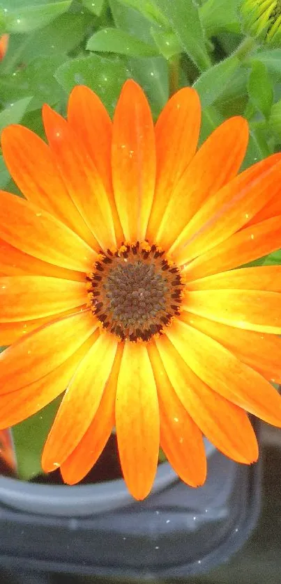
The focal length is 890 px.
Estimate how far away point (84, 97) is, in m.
0.131
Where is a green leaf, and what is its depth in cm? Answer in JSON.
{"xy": [33, 440], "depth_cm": 18.3}
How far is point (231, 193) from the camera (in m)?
0.135
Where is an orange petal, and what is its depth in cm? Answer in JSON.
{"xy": [133, 160], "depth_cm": 13.4}
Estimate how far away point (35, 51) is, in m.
0.170
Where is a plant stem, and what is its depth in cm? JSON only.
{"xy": [173, 74], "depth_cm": 16.1}
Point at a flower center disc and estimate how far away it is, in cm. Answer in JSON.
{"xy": [135, 291], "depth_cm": 15.8}
